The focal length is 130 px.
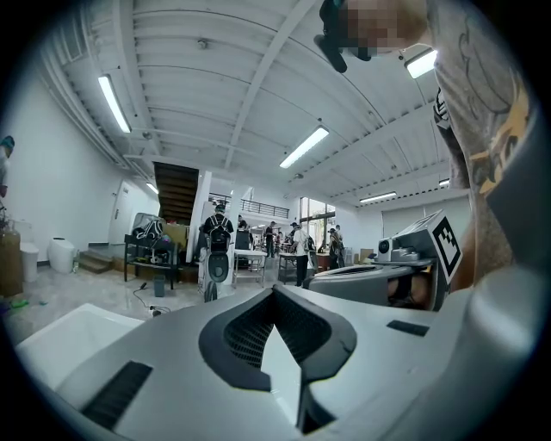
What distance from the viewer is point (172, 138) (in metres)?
1.981

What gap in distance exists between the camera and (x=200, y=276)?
6.575 feet

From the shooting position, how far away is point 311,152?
2.428 meters

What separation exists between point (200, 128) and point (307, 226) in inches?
194.94

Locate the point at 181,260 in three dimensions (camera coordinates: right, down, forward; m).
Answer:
(-2.242, 0.950, 2.632)

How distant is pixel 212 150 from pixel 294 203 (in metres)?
4.049

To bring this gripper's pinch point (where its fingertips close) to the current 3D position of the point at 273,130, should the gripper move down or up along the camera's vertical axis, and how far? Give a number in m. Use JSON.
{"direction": "up", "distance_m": 1.590}

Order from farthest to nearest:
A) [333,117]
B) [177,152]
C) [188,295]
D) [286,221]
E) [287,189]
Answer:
[286,221] > [287,189] > [177,152] > [188,295] > [333,117]

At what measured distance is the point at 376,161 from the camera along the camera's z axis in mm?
2282

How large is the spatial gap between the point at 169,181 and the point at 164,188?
0.327 meters

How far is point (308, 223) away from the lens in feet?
18.305

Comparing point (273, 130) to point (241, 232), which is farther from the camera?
point (241, 232)

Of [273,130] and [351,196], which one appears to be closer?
[273,130]

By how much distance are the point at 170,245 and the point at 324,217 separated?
5102 mm

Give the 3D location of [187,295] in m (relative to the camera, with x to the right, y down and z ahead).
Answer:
(-1.479, 1.264, 1.758)

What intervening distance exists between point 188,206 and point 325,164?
4.099 meters

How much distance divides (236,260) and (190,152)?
2740mm

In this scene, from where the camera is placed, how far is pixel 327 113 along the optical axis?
1476 mm

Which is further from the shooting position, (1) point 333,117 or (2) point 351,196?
(2) point 351,196

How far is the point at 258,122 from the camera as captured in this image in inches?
70.79

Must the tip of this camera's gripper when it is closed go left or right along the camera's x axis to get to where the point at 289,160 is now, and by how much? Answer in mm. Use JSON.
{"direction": "right", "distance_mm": 252}

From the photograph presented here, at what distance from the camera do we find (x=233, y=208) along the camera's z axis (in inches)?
117.12

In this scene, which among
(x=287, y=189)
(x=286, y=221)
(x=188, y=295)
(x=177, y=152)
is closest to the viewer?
(x=188, y=295)

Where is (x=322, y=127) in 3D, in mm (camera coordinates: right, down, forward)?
(631, -1262, 1473)

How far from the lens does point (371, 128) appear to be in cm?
153.1

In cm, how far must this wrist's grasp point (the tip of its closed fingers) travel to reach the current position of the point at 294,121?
227.8

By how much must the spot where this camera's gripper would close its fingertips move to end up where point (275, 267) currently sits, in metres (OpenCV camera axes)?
(-0.020, 1.346, 3.645)
